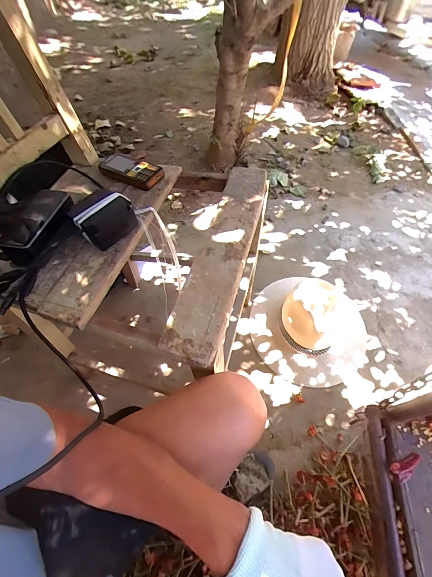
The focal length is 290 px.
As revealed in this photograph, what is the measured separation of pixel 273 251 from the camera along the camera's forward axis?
40.47 inches

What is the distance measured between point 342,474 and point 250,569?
1.859 ft

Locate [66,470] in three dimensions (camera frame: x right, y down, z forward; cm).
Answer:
(-14.6, 17.8, 28.2)

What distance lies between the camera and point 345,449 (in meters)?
0.702

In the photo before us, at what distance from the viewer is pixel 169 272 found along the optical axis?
0.986 m

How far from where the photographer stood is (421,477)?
323mm

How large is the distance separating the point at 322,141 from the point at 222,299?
1399mm

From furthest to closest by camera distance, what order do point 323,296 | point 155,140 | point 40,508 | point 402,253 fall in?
1. point 155,140
2. point 402,253
3. point 323,296
4. point 40,508

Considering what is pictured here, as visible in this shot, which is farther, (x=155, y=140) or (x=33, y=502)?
(x=155, y=140)

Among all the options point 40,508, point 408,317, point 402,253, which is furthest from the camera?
point 402,253

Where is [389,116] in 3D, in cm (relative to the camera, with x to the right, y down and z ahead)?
(90.0, -89.2, 149.5)

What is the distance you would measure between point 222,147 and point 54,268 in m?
0.996

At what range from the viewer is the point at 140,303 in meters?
0.944

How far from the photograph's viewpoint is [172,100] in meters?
1.570

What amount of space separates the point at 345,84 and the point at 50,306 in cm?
196.6

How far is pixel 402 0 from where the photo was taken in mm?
1926

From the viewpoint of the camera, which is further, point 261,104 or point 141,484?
point 261,104

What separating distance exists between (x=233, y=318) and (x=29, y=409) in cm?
38.3

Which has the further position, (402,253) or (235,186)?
(402,253)

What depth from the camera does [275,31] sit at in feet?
6.661

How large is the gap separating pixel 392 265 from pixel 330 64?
4.203 feet

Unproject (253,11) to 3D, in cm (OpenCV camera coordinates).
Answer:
(9.6, -71.3, 74.4)

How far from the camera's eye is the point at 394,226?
1124 millimetres
